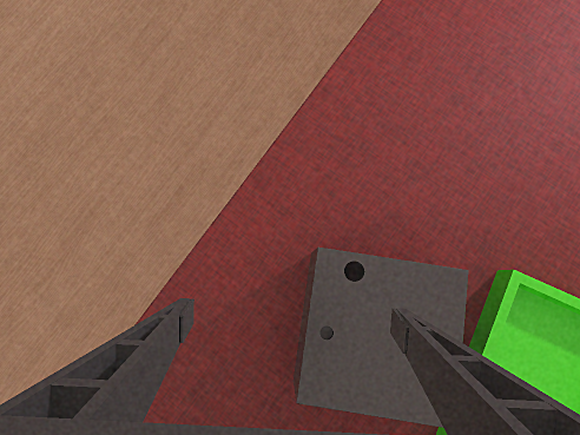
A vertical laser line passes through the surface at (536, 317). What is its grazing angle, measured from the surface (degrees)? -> 90
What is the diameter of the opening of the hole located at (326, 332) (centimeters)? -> 1
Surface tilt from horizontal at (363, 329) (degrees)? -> 0
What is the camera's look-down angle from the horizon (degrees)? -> 81
